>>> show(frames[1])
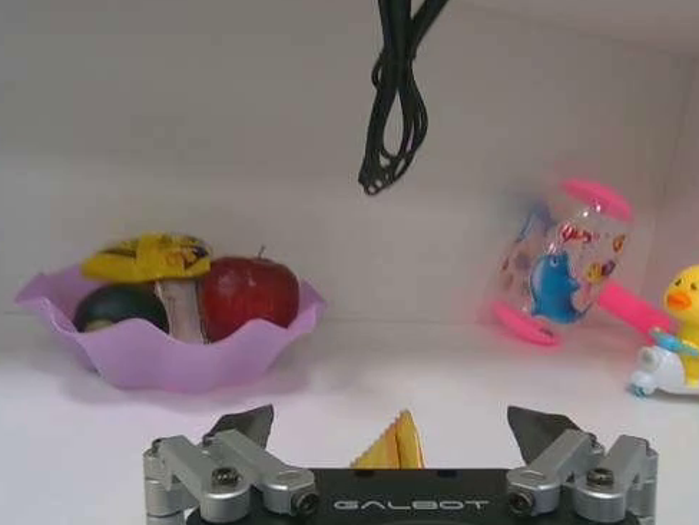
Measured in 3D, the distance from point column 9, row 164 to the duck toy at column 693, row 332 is 586 millimetres.
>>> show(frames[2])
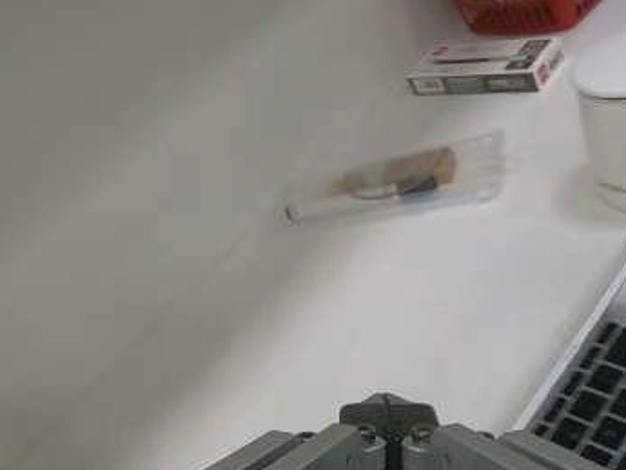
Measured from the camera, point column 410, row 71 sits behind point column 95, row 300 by 135 millimetres.
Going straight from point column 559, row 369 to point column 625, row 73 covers 184 millimetres.
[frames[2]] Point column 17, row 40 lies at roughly 525 millimetres from the camera.
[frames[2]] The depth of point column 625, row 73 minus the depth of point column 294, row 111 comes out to -272 millimetres.
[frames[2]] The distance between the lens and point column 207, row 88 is 629 millimetres.
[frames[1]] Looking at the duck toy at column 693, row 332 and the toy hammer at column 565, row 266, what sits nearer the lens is the duck toy.
